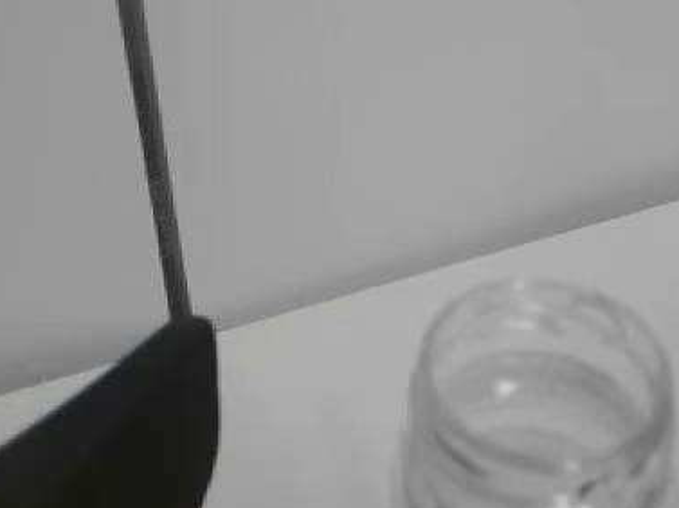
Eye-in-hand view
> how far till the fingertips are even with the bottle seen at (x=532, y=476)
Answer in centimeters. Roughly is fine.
Approx. 13 centimeters.
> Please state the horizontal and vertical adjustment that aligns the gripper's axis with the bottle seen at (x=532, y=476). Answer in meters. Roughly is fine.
The gripper should go 0.02 meters right and 0.14 meters down.
